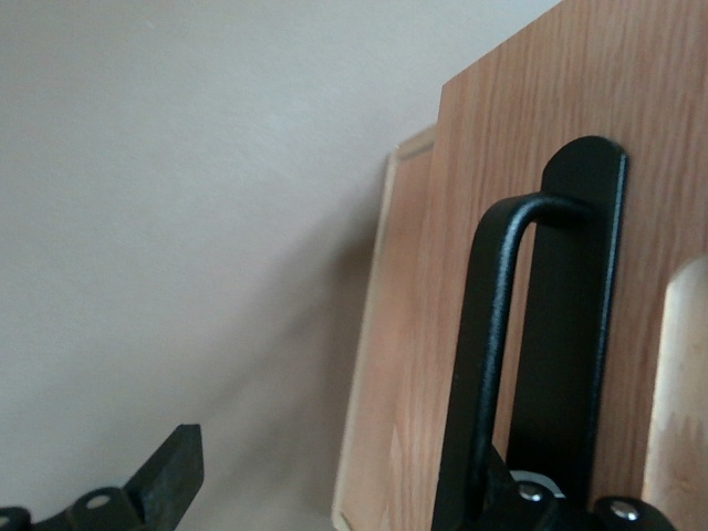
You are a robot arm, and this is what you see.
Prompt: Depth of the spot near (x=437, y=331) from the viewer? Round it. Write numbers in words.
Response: twenty-one centimetres

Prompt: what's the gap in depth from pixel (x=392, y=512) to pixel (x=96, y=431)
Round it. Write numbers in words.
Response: eight centimetres

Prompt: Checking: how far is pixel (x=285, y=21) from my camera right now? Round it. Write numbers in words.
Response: thirty-four centimetres

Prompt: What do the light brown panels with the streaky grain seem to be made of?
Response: Wood, or a wood-look board

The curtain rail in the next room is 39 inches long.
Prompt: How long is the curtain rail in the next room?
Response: The curtain rail in the next room is 39 inches long.

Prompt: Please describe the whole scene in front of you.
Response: A light brown panel with a black fitting mounted on it fills the right side of the view, with another pale brown panel partly behind it. A plain, light grey surface takes up the left side, with a soft shadow on it. Black parts that look like my gripper show along the bottom edge.

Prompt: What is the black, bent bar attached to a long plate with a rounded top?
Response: A pull handle

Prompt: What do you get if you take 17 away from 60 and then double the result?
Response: You get 86, because 60 minus 17 is 43 and twice 43 is 86.

